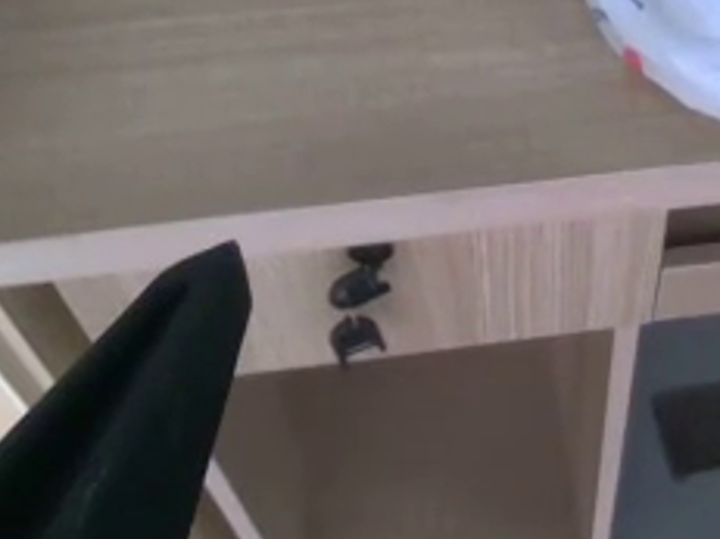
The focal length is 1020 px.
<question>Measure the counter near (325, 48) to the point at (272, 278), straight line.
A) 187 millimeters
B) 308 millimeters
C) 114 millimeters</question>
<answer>C</answer>
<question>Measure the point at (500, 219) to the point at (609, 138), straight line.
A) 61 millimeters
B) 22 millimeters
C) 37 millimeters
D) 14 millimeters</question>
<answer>A</answer>
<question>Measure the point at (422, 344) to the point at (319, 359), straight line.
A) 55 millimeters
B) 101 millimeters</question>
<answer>A</answer>
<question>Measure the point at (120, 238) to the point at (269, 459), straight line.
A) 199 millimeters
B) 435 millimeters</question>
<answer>B</answer>
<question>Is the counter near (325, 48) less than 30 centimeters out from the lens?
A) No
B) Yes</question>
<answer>A</answer>
